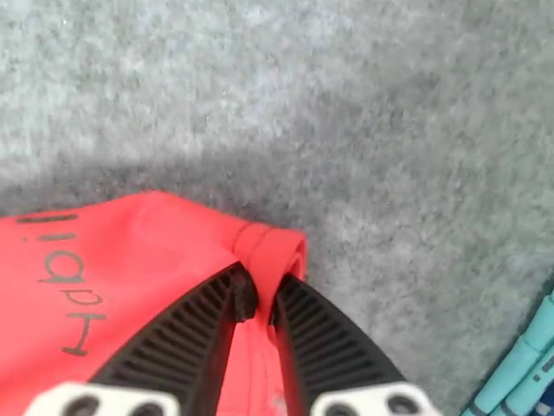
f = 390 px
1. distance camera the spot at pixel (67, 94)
14.1 centimetres
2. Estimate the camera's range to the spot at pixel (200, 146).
14.7 centimetres
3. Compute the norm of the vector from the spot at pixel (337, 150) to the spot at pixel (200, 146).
5.2 centimetres
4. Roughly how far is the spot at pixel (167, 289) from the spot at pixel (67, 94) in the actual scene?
7.9 centimetres
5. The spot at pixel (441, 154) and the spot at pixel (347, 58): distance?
5.0 centimetres
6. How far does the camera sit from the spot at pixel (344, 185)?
15.1 centimetres
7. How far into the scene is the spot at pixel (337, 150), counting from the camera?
14.7 centimetres
